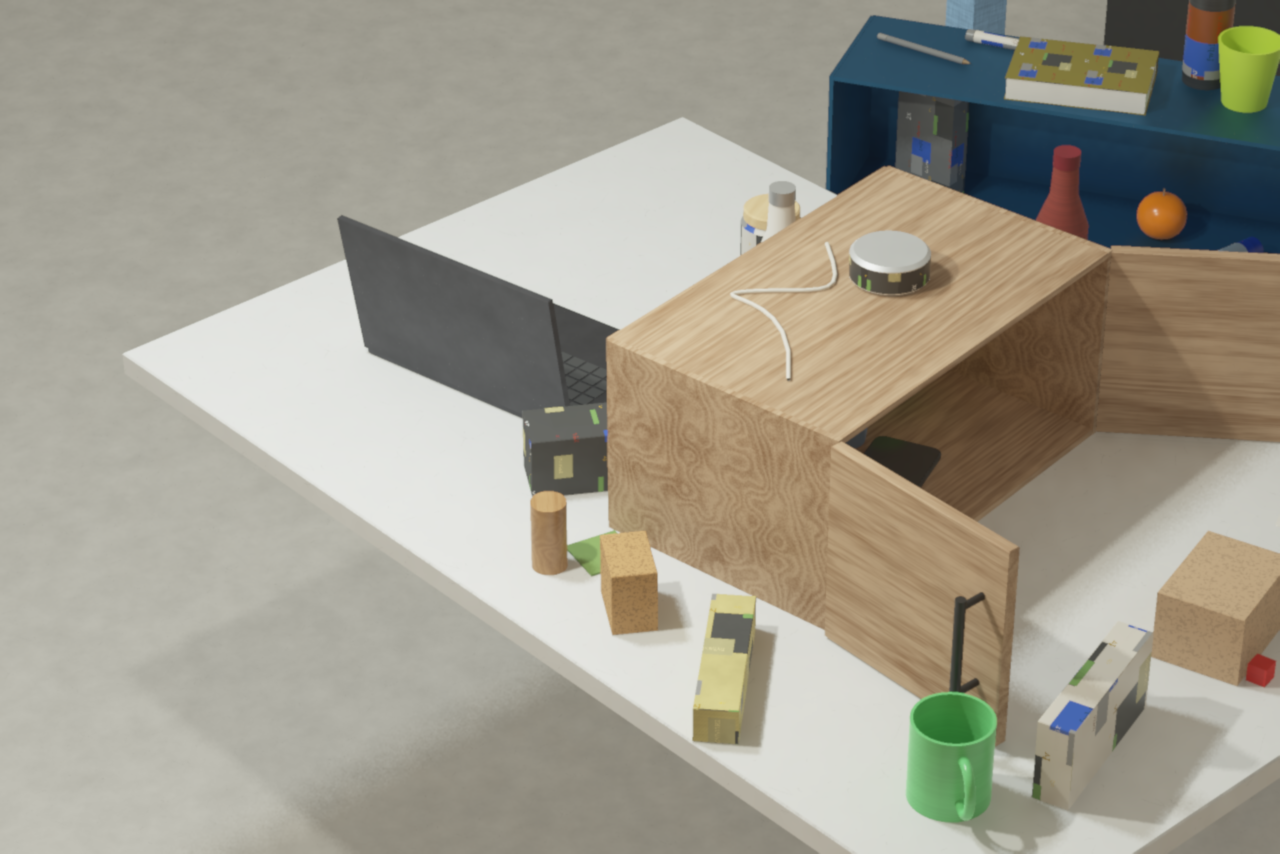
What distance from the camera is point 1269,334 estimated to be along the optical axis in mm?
3458

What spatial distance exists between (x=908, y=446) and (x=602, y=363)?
1.242 feet

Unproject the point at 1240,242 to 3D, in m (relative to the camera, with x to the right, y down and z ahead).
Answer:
(0.797, -0.245, 4.276)

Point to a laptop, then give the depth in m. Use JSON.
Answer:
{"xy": [471, 326], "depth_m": 3.531}

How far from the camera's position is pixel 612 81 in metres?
6.193

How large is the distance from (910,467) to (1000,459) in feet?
0.341

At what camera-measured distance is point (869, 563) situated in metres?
3.131

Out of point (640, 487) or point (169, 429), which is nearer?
point (640, 487)

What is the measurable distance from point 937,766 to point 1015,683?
9.37 inches

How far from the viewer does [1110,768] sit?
120.49 inches

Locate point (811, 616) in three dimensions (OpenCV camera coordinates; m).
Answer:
(0.173, 0.191, 3.250)

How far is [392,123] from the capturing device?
605.0 centimetres

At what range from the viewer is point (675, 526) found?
3.328 m

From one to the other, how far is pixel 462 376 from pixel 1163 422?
77.6 centimetres

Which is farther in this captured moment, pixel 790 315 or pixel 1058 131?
pixel 1058 131

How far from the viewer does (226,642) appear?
4.687m

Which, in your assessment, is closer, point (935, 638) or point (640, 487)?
point (935, 638)

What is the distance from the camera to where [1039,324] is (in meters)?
3.529
